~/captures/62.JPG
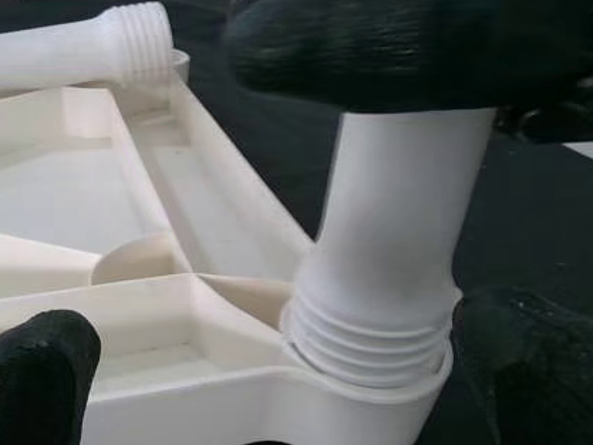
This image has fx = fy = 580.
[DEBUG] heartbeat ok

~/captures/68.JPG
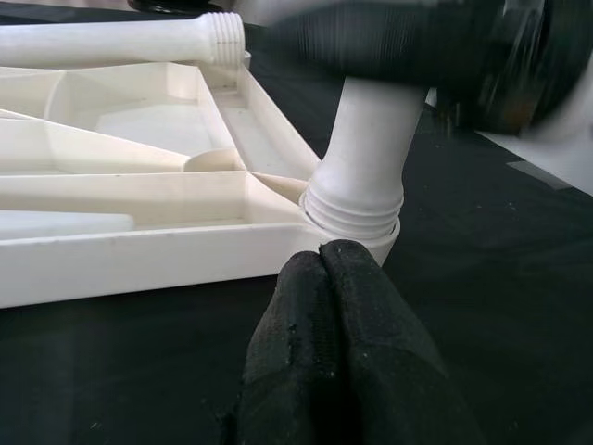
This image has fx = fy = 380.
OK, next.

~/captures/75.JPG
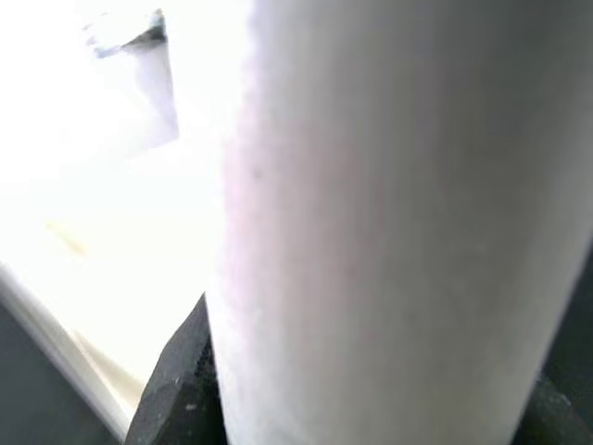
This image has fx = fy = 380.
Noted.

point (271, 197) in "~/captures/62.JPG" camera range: 23.6 cm
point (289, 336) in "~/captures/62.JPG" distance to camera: 16.4 cm
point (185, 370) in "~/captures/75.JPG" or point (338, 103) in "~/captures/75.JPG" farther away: Point (185, 370) in "~/captures/75.JPG"
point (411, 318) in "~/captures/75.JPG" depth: 5.0 cm
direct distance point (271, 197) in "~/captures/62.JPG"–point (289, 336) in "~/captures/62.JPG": 8.4 cm
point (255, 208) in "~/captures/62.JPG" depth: 25.6 cm
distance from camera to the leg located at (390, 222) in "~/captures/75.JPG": 4.5 cm
